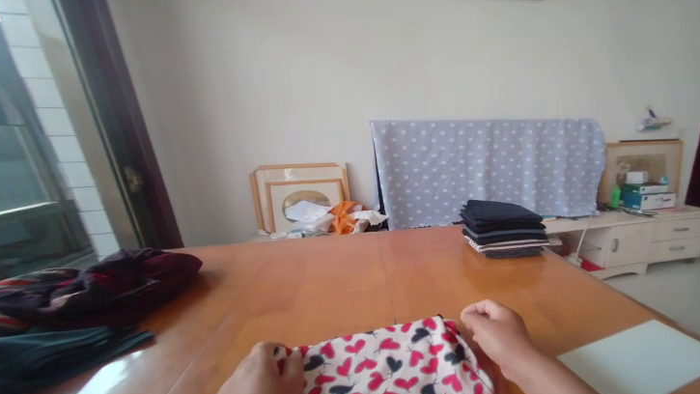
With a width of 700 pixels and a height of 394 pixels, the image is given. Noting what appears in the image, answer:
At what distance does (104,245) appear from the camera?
183.3 centimetres

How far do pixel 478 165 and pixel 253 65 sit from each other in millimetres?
1374

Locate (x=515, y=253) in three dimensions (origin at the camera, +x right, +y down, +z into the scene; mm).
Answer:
(428, 199, 723)

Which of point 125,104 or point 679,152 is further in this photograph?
point 679,152

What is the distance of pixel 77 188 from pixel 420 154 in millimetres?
1552

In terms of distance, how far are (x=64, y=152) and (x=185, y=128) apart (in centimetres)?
47.6

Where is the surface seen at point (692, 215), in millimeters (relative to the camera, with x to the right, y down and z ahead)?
(2180, 165, 1508)

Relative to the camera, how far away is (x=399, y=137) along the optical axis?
57.84 inches

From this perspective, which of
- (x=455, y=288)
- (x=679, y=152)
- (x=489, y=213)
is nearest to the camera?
(x=455, y=288)

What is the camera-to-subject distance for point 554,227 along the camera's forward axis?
1577 millimetres

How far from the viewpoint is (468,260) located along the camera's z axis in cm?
74.5

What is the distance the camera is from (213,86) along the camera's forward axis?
6.033ft

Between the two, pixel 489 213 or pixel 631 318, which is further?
pixel 489 213

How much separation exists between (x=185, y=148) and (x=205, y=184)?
27.3cm

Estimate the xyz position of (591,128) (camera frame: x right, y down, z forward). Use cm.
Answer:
(137.2, -52.5, 147.6)

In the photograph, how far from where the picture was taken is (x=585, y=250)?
1.650 meters

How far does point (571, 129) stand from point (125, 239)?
7.812 feet

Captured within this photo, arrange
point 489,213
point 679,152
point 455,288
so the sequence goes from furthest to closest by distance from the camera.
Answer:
point 679,152, point 489,213, point 455,288

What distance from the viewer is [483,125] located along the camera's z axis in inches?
56.76

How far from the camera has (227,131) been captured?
6.234 ft

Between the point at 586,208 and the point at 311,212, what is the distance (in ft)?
5.358

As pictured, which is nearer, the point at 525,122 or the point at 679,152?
the point at 525,122

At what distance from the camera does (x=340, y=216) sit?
63.10 inches
